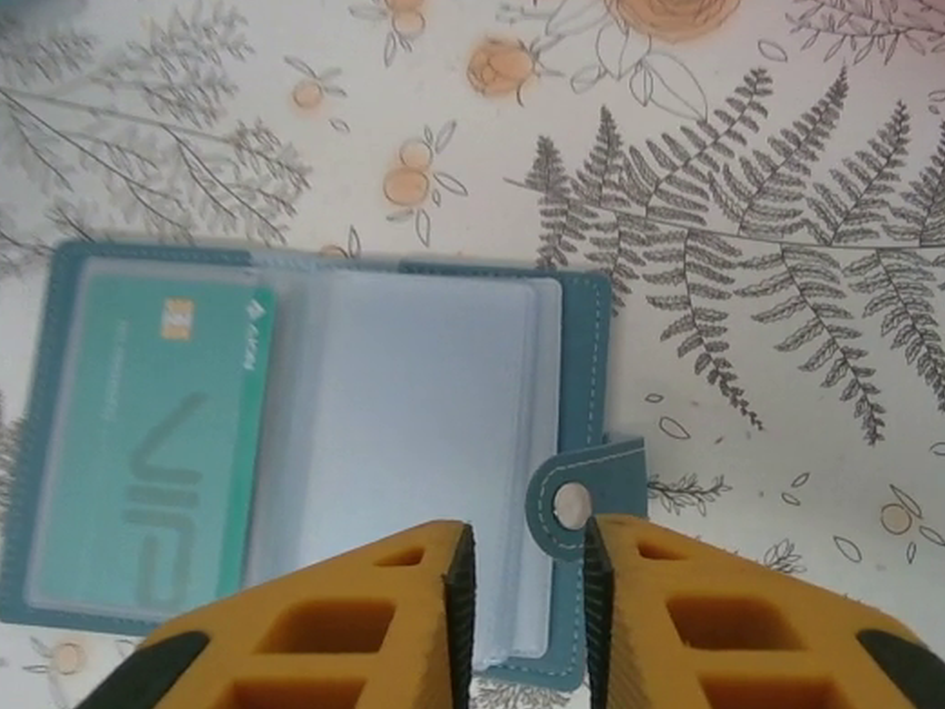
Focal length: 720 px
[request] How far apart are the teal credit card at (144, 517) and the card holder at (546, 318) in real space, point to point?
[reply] They're about 12.0 centimetres apart.
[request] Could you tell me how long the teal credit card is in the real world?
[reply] I'd say 9.1 centimetres.
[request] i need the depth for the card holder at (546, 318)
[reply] 18.9 centimetres or so.
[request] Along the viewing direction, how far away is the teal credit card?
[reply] About 18.9 centimetres.
